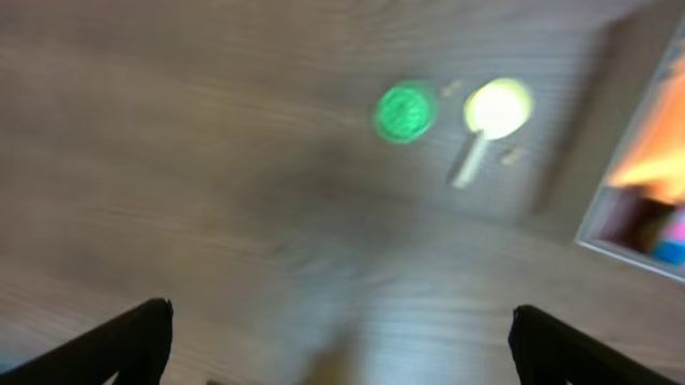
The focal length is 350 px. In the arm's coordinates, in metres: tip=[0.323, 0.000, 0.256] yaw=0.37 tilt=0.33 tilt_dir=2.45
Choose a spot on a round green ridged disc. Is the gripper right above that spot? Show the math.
Round green ridged disc: pixel (408, 105)
Where the gripper would land: (387, 183)
Gap right in the image ≈ 0.018 m
Gap up in the image ≈ 0.077 m
Image right, in the arm's axes = (cos(yaw), sin(yaw)) = (cos(0.37), sin(0.37)) = (0.932, 0.362)
Image up, in the arm's axes = (-sin(yaw), cos(yaw)) = (-0.362, 0.932)
Move = gap right × image right + gap up × image up = 0.018 × (0.932, 0.362) + 0.077 × (-0.362, 0.932) = (-0.011, 0.078) m
Goal = tip + move = (0.323, 0.000) + (-0.011, 0.078) = (0.312, 0.078) m
Distance to move = √((-0.011)² + 0.078²) = 0.079 m
Lined up (within 0.02 m)? 0.079 ≥ 0.02, so no
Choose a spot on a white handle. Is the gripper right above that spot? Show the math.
White handle: pixel (467, 170)
Where the gripper would land: (387, 183)
Gap right in the image ≈ 0.076 m
Gap up in the image ≈ 0.017 m
Image right, in the arm's axes = (cos(yaw), sin(yaw)) = (cos(0.37), sin(0.37)) = (0.932, 0.362)
Image up, in the arm's axes = (-sin(yaw), cos(yaw)) = (-0.362, 0.932)
Move = gap right × image right + gap up × image up = 0.076 × (0.932, 0.362) + 0.017 × (-0.362, 0.932) = (0.065, 0.043) m
Goal = tip + move = (0.323, 0.000) + (0.065, 0.043) = (0.388, 0.043) m
Distance to move = √(0.065² + 0.043²) = 0.078 m
Lined up (within 0.02 m)? 0.078 ≥ 0.02, so no
